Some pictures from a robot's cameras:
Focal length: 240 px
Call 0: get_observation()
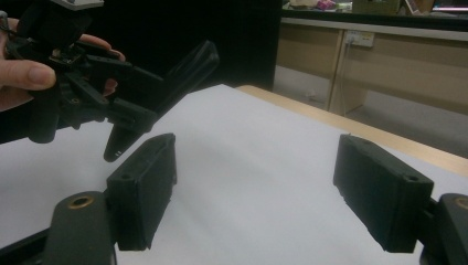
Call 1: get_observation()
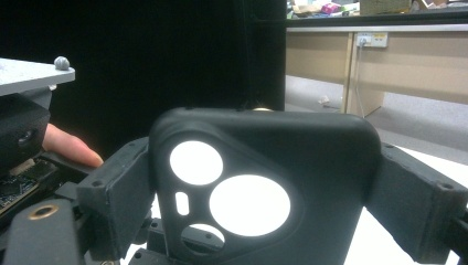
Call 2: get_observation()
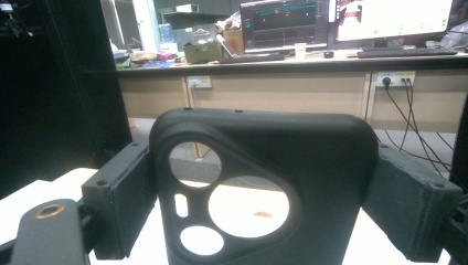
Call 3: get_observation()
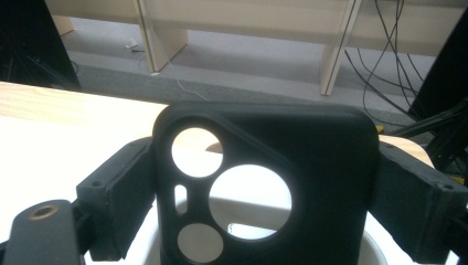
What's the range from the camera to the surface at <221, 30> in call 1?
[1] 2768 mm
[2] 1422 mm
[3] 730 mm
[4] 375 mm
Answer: [2] 1422 mm
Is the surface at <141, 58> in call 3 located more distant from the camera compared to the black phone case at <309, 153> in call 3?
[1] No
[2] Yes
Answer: [2] Yes
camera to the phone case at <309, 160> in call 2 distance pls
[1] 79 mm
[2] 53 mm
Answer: [1] 79 mm
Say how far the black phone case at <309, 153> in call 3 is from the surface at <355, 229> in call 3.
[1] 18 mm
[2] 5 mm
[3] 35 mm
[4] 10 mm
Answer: [3] 35 mm
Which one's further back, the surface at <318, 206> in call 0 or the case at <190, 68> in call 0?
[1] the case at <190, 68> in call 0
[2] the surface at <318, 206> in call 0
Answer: [2] the surface at <318, 206> in call 0
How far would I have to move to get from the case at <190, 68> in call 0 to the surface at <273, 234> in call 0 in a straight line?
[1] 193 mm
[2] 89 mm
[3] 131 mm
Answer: [1] 193 mm
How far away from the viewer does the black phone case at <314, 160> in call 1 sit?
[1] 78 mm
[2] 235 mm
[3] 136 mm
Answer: [1] 78 mm
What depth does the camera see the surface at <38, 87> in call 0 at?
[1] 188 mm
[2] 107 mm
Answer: [1] 188 mm
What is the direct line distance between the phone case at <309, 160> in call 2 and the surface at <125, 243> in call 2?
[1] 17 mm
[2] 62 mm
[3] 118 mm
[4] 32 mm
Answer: [2] 62 mm
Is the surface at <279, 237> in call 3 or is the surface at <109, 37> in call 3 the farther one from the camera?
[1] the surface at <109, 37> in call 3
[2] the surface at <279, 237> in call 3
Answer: [1] the surface at <109, 37> in call 3
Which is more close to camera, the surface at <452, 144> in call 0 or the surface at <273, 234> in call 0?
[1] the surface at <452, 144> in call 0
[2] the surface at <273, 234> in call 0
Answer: [2] the surface at <273, 234> in call 0
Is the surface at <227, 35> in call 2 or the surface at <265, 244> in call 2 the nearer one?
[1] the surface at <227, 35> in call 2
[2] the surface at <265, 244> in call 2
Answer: [2] the surface at <265, 244> in call 2
